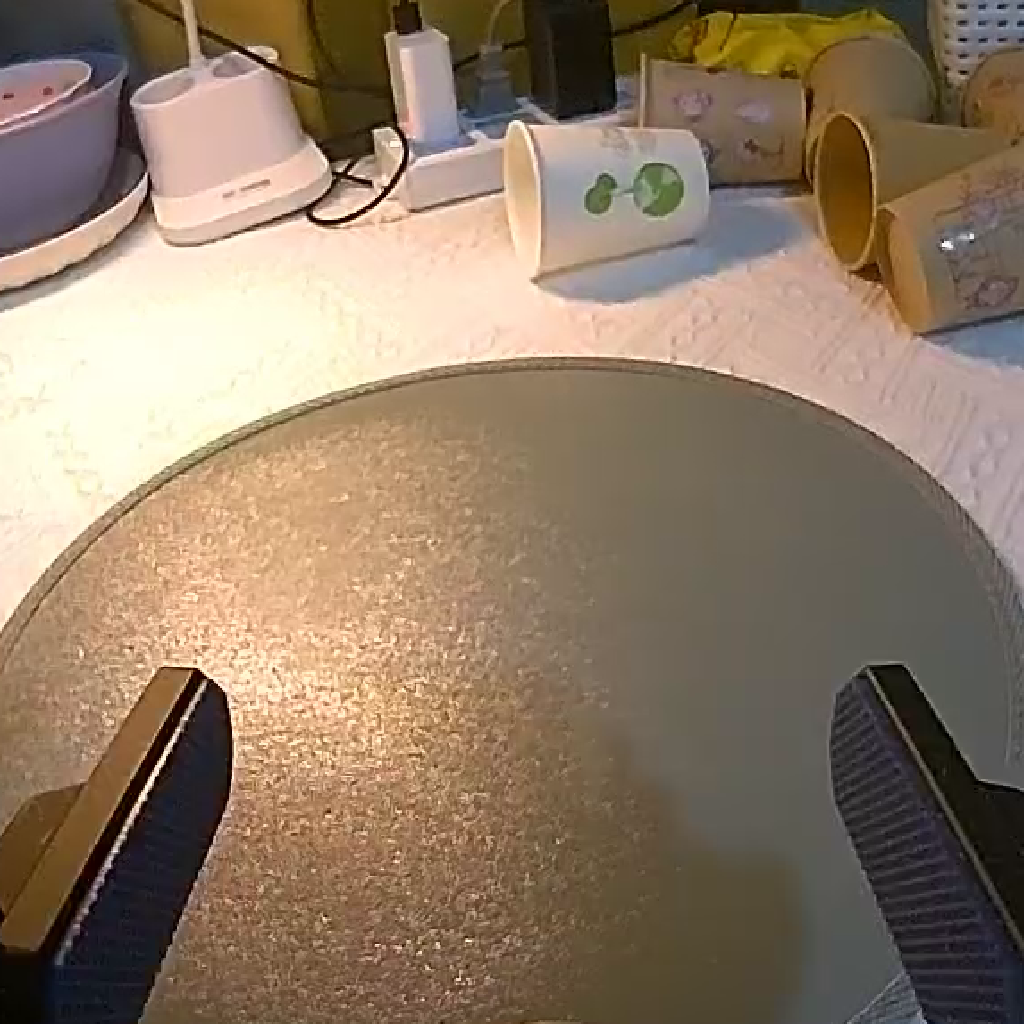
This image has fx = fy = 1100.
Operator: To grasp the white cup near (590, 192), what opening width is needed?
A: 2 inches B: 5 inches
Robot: A
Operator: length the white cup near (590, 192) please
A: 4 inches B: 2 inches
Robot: A
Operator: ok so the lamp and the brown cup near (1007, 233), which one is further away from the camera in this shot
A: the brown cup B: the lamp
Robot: B
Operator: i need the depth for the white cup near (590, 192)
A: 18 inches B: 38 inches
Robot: A
